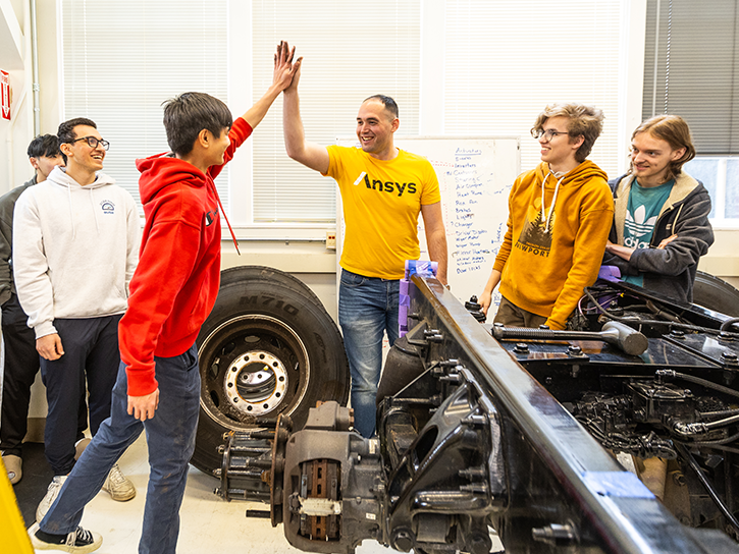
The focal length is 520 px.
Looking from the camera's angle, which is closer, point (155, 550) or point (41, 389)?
point (155, 550)

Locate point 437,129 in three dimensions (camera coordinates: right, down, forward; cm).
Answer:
(45, -98, 345)

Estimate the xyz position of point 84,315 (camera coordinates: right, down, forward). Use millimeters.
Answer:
(-1241, 166, 2305)

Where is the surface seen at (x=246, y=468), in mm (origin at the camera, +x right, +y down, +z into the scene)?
(-259, 404, 1104)

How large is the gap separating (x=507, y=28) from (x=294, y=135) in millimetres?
1915

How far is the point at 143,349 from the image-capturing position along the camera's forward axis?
1422mm

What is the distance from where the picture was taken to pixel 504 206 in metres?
3.30

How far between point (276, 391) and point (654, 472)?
188 cm

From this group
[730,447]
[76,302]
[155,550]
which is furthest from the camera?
[76,302]

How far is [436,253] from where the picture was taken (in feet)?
8.47

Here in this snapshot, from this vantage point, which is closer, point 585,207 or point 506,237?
point 585,207

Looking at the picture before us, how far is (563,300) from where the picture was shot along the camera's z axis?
1.87m

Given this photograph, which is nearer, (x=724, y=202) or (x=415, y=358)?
(x=415, y=358)

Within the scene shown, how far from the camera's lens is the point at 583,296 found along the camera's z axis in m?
1.87

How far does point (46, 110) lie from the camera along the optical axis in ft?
11.4

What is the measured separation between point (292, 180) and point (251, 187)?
275mm

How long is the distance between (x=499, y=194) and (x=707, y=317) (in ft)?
6.12

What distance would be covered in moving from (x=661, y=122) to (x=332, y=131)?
205cm

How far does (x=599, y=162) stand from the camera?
3486 millimetres

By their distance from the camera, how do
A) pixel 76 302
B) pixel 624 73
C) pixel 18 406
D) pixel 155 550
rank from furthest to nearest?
1. pixel 624 73
2. pixel 18 406
3. pixel 76 302
4. pixel 155 550

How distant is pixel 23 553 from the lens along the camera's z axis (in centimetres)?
92

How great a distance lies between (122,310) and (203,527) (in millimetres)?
1027

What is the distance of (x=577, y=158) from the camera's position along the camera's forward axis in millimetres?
2020
